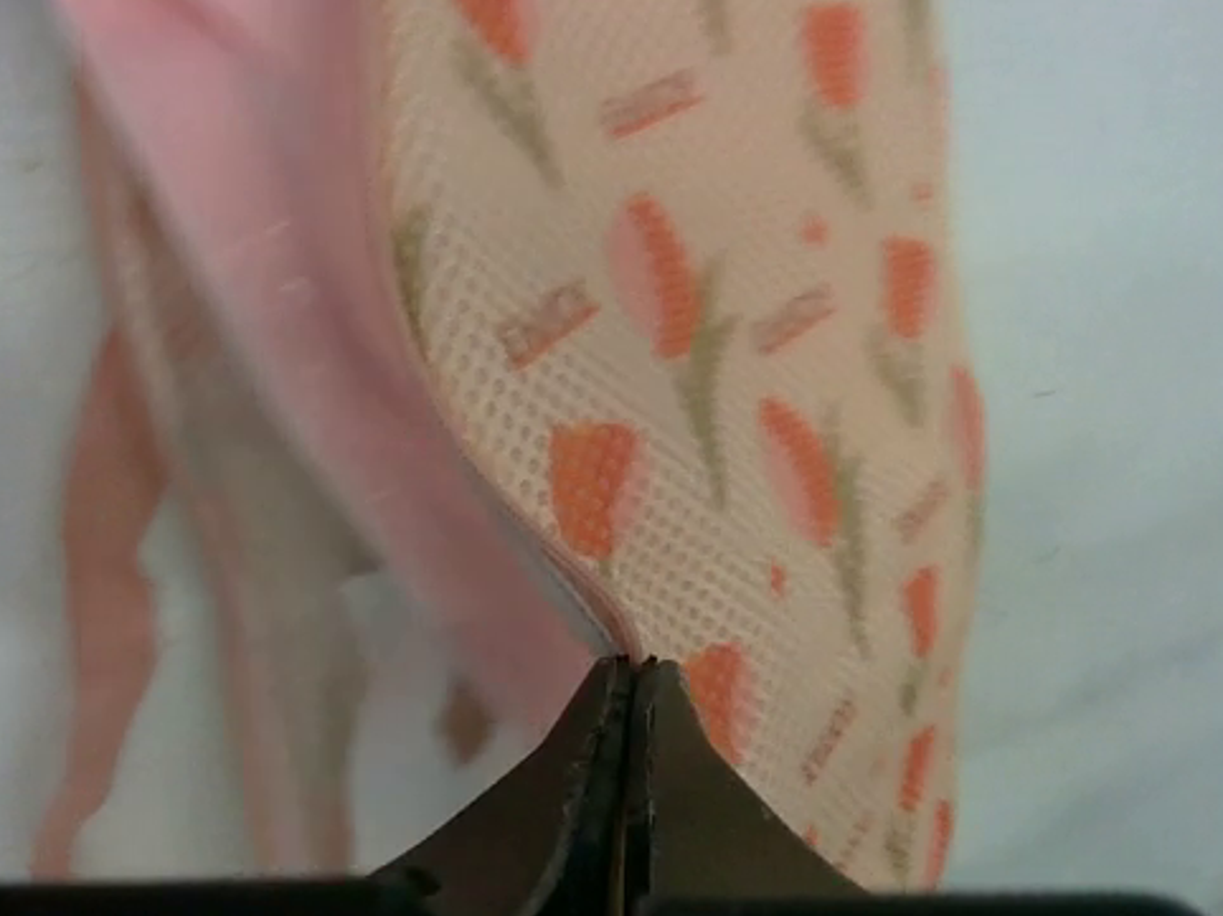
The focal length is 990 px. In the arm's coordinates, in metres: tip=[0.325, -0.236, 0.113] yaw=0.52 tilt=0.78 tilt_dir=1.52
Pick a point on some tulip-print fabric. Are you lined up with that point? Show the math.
Tulip-print fabric: pixel (666, 120)
Spot straight below the gripper: (534, 584)
Offset right in the image ≈ 0.038 m
Offset up in the image ≈ 0.091 m
Image right, in the arm's axes = (cos(yaw), sin(yaw)) = (cos(0.52), sin(0.52)) = (0.868, 0.497)
Image up, in the arm's axes = (-sin(yaw), cos(yaw)) = (-0.497, 0.868)
Move = offset right * image right + offset up * image up = 0.038 * (0.868, 0.497) + 0.091 * (-0.497, 0.868) = (-0.012, 0.098) m
Target = tip + move = (0.325, -0.236) + (-0.012, 0.098) = (0.313, -0.138) m
Distance to move = sqrt((-0.012)^2 + 0.098^2) = 0.099 m
Lined up (within 0.02 m)? 0.099 >= 0.02, so no
